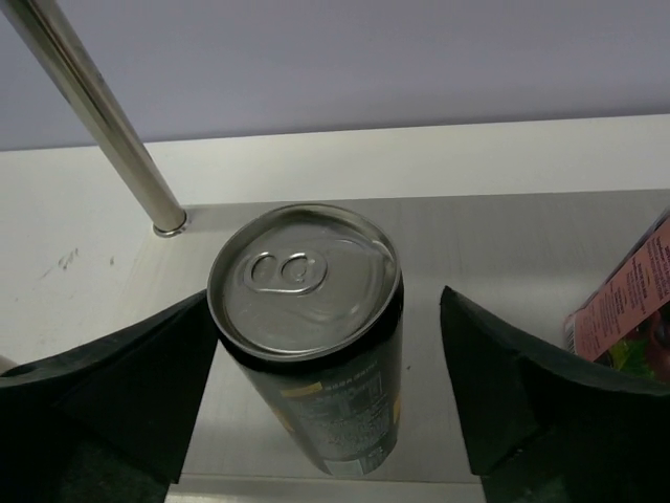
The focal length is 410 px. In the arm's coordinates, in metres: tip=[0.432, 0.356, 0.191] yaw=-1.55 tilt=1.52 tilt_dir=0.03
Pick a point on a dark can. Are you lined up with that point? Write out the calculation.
Dark can: pixel (304, 279)
Spot straight below the gripper: (329, 300)
Offset right in the image: about -0.001 m
Offset up in the image: about -0.012 m, ignoring height (the point only appears above the landing spot because of the viewpoint)
Image right, in the arm's axes = (cos(yaw), sin(yaw)) = (cos(-1.55), sin(-1.55)) = (0.021, -1.000)
Image up, in the arm's axes = (-sin(yaw), cos(yaw)) = (1.000, 0.021)
Move = offset right * image right + offset up * image up = -0.001 * (0.021, -1.000) + (-0.012) * (1.000, 0.021) = (-0.012, 0.001) m
Goal = tip + move = (0.432, 0.356) + (-0.012, 0.001) = (0.420, 0.357) m
Length of the move = sqrt((-0.012)^2 + 0.001^2) = 0.012 m
Lined up (within 0.02 m)? 0.012 < 0.02, so yes
